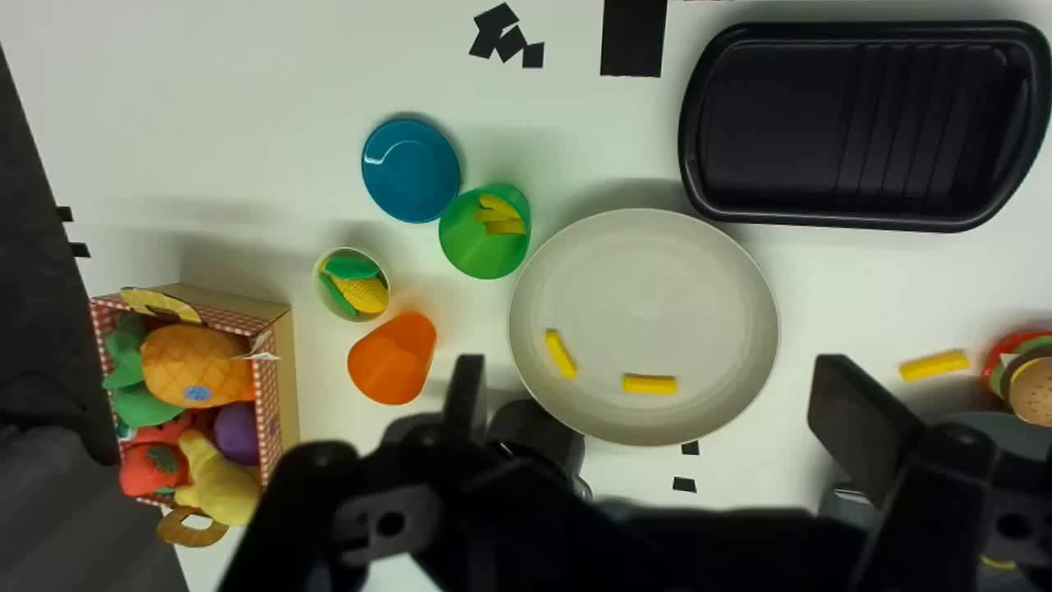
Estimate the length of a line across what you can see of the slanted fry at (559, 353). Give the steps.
True size ≈ 5.7 cm
Edge pixels: (546, 330), (573, 378)
Size in the image = √((573 - 546)² + (378 - 330)²) = 55 px
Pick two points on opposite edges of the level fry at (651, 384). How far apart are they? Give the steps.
True size ≈ 5.5 cm
Edge pixels: (621, 383), (677, 386)
Size in the image = √((677 - 621)² + (386 - 383)²) = 56 px
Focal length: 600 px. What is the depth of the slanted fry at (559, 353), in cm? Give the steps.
Depth = focal length · true size / size in the image = 600 · 5.7 / 55 = 62.2 cm
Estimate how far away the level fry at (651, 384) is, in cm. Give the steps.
Depth = focal length · true size / size in the image = 600 · 5.5 / 56 = 58.9 cm
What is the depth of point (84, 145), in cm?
63.6
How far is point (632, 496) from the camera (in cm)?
68.9
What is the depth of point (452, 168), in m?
0.56
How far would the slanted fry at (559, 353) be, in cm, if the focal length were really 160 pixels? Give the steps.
Depth = focal length · true size / size in the image = 160 · 5.7 / 55 = 16.6 cm
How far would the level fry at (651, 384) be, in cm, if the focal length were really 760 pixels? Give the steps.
Depth = focal length · true size / size in the image = 760 · 5.5 / 56 = 74.6 cm
